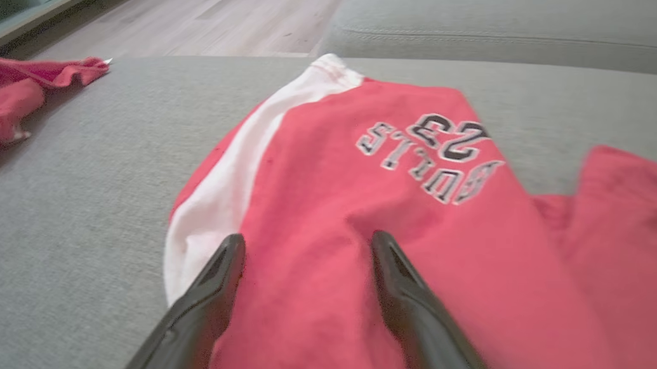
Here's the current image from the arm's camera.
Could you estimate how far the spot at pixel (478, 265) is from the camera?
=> Somewhere near 10.2 cm.
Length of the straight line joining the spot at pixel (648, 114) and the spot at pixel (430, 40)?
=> Somewhere around 24.6 cm.
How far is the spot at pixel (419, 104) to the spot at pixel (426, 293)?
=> 12.0 cm
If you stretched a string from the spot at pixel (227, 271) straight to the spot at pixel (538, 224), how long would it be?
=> That's roughly 10.2 cm.
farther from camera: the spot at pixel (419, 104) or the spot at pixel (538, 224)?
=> The spot at pixel (419, 104), by depth.
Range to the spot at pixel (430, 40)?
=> The spot at pixel (430, 40) sits about 38.7 cm away.
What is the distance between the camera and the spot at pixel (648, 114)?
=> It's about 18.6 cm away.
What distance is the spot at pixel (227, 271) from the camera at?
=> I'd estimate 8.8 cm.
